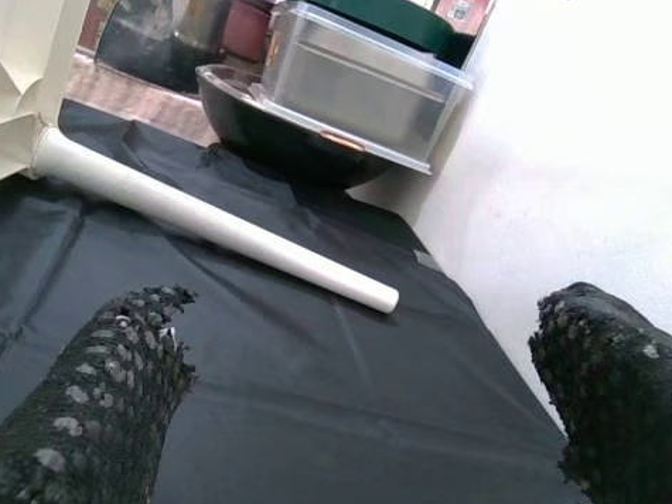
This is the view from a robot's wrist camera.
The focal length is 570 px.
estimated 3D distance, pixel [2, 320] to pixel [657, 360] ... 34.2 cm
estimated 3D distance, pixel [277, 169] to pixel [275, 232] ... 26.3 cm
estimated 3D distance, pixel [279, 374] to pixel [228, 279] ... 12.6 cm
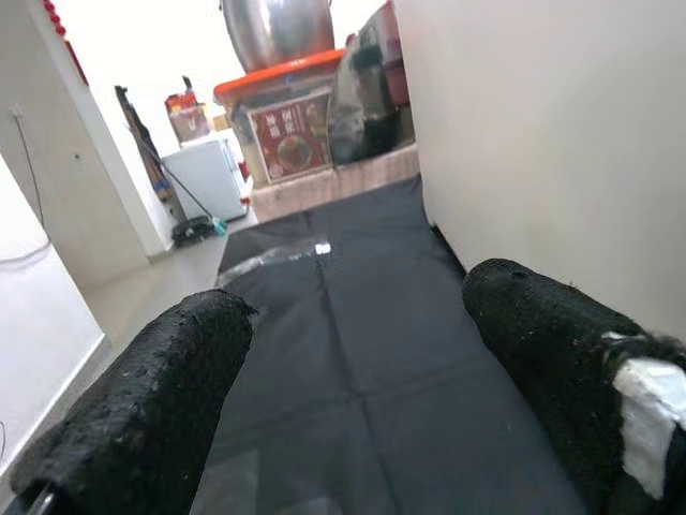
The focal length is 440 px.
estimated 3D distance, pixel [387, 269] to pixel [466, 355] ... 17.5 cm
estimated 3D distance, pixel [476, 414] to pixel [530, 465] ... 4.3 cm
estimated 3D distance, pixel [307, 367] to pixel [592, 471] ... 29.1 cm
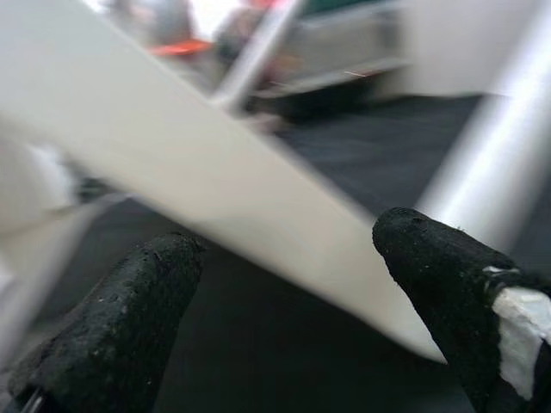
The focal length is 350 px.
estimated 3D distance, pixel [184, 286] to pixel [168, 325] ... 1.4 cm
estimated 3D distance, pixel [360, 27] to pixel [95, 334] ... 95.9 cm
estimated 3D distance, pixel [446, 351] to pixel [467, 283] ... 2.1 cm
